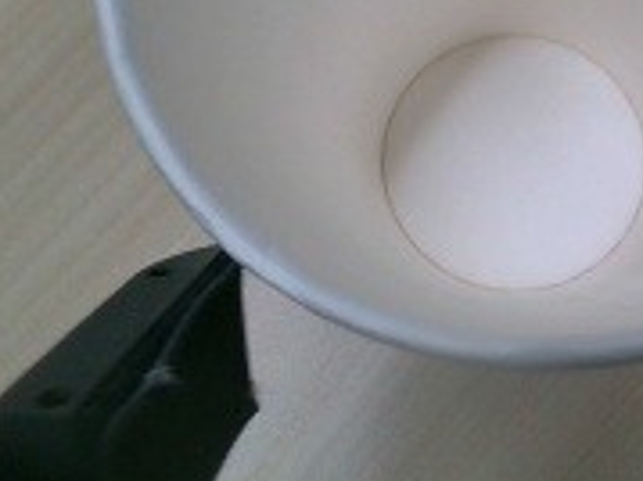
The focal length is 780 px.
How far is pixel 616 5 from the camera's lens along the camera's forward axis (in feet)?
0.487

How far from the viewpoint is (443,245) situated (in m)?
0.175

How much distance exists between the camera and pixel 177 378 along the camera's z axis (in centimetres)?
8.1

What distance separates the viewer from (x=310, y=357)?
0.584ft

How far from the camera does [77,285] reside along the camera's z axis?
0.629 ft

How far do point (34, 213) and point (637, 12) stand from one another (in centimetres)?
14.3

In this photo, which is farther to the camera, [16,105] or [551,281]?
[16,105]

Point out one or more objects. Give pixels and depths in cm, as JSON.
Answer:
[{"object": "paper cup", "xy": [551, 77], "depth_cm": 17.5}]

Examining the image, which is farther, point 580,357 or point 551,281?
point 551,281

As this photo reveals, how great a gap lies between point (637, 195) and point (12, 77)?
150 millimetres

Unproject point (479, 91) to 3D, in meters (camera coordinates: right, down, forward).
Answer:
(0.037, -0.035, 0.179)

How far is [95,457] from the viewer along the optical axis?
0.224ft

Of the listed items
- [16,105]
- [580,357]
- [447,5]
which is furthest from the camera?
[16,105]

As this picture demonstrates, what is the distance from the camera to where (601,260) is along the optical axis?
6.41 inches

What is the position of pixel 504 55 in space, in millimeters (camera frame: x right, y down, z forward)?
(43, -43, 178)

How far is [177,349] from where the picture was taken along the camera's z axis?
81 millimetres

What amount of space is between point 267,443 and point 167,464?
0.331ft
